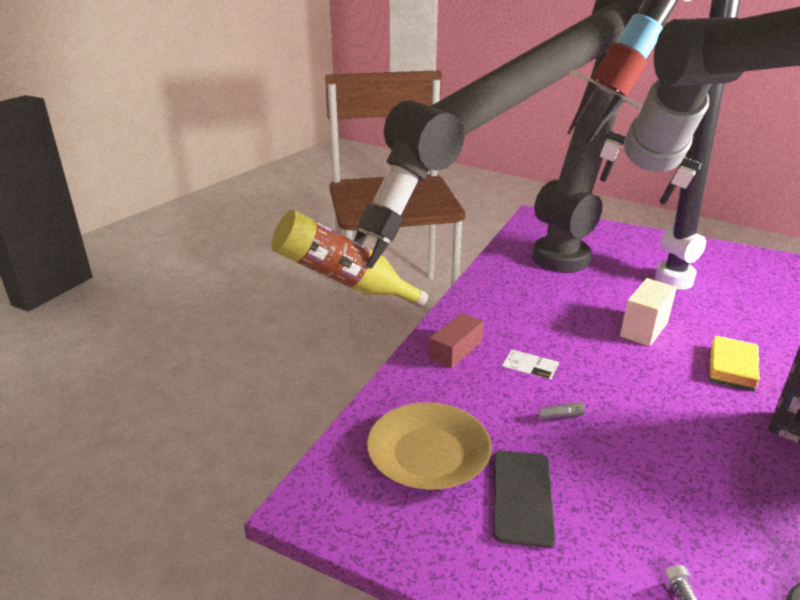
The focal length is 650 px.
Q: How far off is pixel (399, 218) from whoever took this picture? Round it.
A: 110 centimeters
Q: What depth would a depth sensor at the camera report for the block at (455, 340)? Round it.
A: 112 centimeters
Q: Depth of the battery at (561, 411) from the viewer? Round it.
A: 100 centimeters
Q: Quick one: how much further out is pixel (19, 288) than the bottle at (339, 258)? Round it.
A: 141 centimeters
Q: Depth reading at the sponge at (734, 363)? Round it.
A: 109 centimeters
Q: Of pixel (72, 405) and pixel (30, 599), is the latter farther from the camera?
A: no
